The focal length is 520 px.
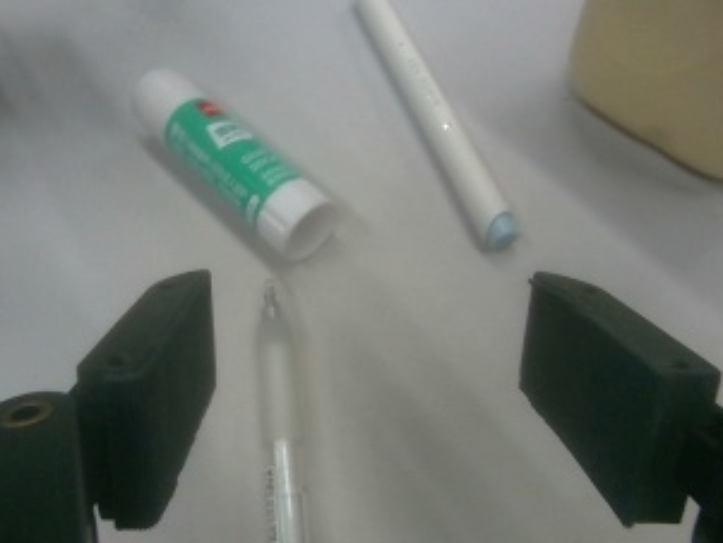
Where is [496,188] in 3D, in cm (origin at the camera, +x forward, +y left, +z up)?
(18.1, -4.5, 2.8)

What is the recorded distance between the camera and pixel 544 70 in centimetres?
21.9

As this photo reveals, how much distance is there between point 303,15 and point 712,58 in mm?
166

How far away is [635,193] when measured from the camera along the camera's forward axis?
191mm

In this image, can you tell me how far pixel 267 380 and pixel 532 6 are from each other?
19.9 centimetres

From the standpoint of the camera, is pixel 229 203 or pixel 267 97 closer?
pixel 229 203

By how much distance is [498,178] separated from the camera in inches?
7.73

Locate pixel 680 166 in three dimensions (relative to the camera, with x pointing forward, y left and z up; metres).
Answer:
(0.195, -0.114, 0.037)

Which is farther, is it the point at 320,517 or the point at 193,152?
the point at 193,152

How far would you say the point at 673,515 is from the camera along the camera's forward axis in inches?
2.95

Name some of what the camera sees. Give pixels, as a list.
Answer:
- clear pen (279,424)

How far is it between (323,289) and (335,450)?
5.3cm

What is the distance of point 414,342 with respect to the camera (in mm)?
170

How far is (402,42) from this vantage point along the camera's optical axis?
0.216 m

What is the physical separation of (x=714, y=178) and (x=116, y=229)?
0.718ft

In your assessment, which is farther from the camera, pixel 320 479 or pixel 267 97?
pixel 267 97

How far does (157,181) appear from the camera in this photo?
20.5 centimetres

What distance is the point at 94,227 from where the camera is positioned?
197 millimetres
